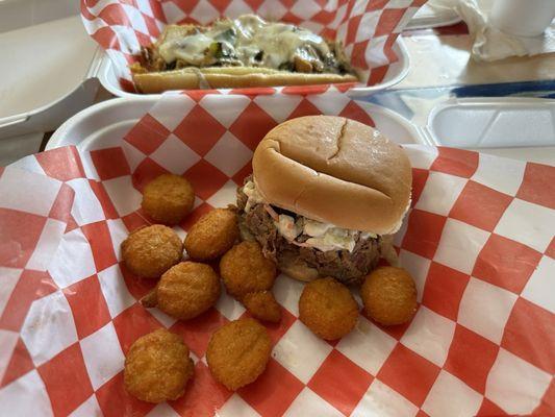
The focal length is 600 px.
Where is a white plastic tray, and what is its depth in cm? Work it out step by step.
Position in the image: (133, 108)
Edges: (52, 137), (411, 124)
Span in pixels = sqrt((411 - 52)^2 + (137 - 124)^2) = 359 px
True span ≈ 23.7 cm
Depth = focal length * true span / span in pixels = 600 * 23.7 / 359 = 39.6 cm
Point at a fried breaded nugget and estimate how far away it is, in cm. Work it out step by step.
Position in the image: (185, 291)
Edges: (143, 304), (219, 278)
Span in pixels = sqrt((219 - 143)^2 + (304 - 278)^2) = 80 px
True span ≈ 4.7 cm
Depth = focal length * true span / span in pixels = 600 * 4.7 / 80 = 35.2 cm
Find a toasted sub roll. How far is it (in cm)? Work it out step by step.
Position in the image: (229, 79)
Edges: (133, 79), (354, 77)
Span in pixels = sqrt((354 - 133)^2 + (79 - 77)^2) = 221 px
True span ≈ 17.0 cm
Depth = focal length * true span / span in pixels = 600 * 17.0 / 221 = 46.2 cm
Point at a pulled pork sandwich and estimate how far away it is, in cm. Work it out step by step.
Position in the image: (325, 197)
Edges: (242, 232), (408, 162)
Span in pixels = sqrt((408 - 242)^2 + (232 - 162)^2) = 180 px
True span ≈ 10.5 cm
Depth = focal length * true span / span in pixels = 600 * 10.5 / 180 = 35.0 cm
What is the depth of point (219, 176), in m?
0.430
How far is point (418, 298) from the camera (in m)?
0.360
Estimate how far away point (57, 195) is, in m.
0.319
